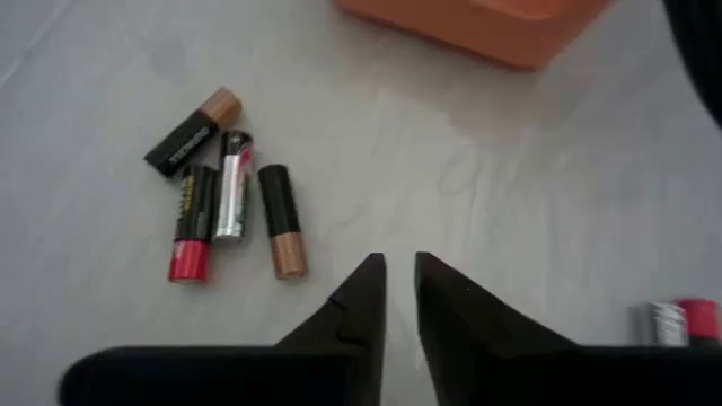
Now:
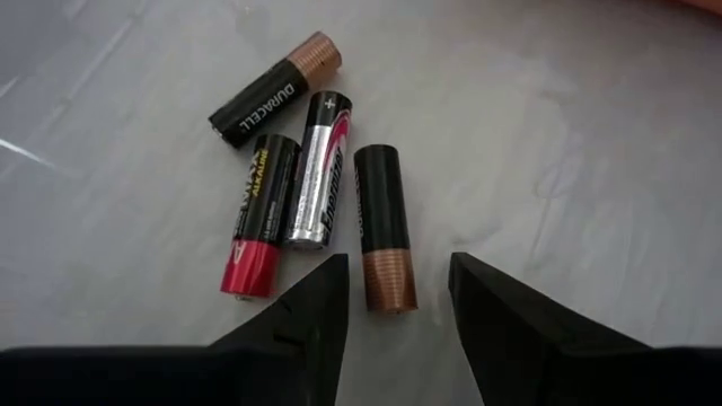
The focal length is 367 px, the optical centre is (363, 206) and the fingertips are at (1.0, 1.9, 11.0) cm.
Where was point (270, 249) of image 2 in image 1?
[202, 245]
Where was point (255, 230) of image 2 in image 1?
[190, 233]
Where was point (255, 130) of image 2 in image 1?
[182, 162]
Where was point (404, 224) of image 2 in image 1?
[296, 216]
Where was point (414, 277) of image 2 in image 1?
[305, 249]
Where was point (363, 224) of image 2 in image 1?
[268, 220]
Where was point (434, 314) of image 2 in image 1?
[321, 272]
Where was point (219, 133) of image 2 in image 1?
[153, 167]
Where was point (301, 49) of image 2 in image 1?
[210, 101]
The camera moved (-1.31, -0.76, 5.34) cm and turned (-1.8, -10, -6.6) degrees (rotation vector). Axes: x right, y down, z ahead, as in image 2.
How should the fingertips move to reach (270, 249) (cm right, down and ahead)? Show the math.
Same point in image 1: (202, 245)
Lens distortion: small
Without the rotation = (202, 245) rotated by (1.8, 10, 6.6) degrees = (271, 217)
Shift in y = 217 - 249 = -32 px
Pixels from centre = 217 - 206 = 11 px
Depth = (focal length * move down - pixels from centre * move ahead) / shift = (367 * (-0.76) - 11 * 5.34) / (-32) = (-278.92 - 58.74) / (-32) = -337.66 / (-32) = 10.6 cm
Right of the camera = (x - centre x) * depth / focal length = (270 - 363) * 10.6 / 367 = -2.7 cm
Down from the camera = (y - centre y) * depth / focal length = (249 - 206) * 10.6 / 367 = 1.2 cm
Offset = (right, down, depth) - fingertips = (-2.7, 1.2, 10.6) - (1.0, 1.9, 11.0) = (-3.7, -0.7, -0.4) cm
Is that point where the fingertips would close? maybe
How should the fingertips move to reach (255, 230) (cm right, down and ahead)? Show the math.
Same point in image 1: (190, 233)
Lens distortion: small
Without the rotation = (190, 233) rotated by (1.8, 10, 6.6) degrees = (262, 205)
Shift in y = 205 - 230 = -25 px
Pixels from centre = 205 - 206 = -1 px
Depth = (focal length * move down - pixels from centre * move ahead) / shift = (367 * (-0.76) - (-1) * 5.34) / (-25) = (-278.92 - (-5.34)) / (-25) = -273.58 / (-25) = 10.9 cm
Right of the camera = (x - centre x) * depth / focal length = (255 - 363) * 10.9 / 367 = -3.2 cm
Down from the camera = (y - centre y) * depth / focal length = (230 - 206) * 10.9 / 367 = 0.7 cm
Offset = (right, down, depth) - fingertips = (-3.2, 0.7, 10.9) - (1.0, 1.9, 11.0) = (-4.2, -1.2, -0.1) cm
Is that point where the fingertips would close? maybe
